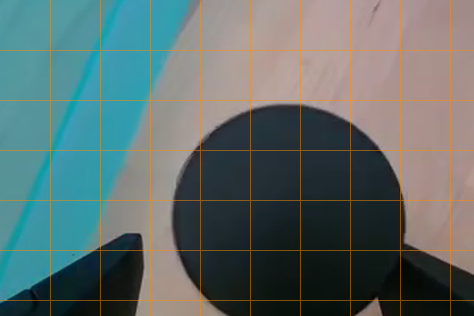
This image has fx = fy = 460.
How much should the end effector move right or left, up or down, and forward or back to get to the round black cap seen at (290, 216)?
0.2 in to the right, 0.8 in up and 0.8 in back
